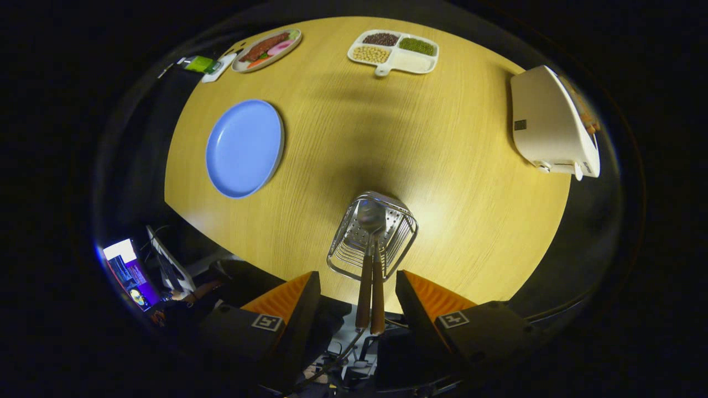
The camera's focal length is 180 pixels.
what is distance of pixel (457, 200) to the camera

Approx. 25.5 cm.

Please compare the wooden table at (453, 166) and the blue plate at (244, 148) and say which is nearer to the camera.

The wooden table.

Estimate how far from the lens pixel (398, 93) is.

Approx. 23.4 cm.

What's the depth of pixel (228, 111) in this frame?

Approx. 24.5 cm.

